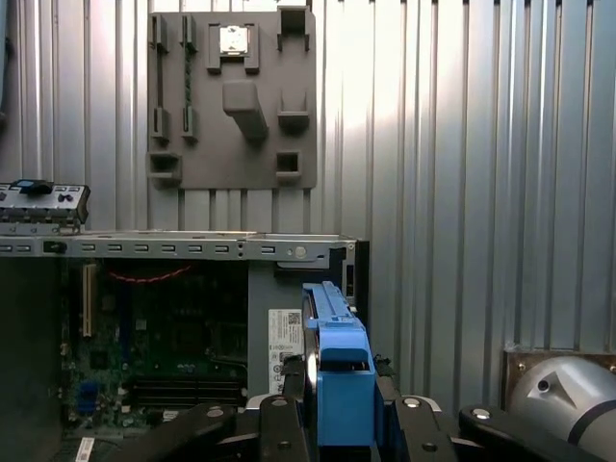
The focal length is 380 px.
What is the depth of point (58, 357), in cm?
46.1
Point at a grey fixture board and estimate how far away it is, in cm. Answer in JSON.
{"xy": [223, 146], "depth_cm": 47.0}
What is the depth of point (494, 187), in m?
0.482
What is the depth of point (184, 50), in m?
0.446
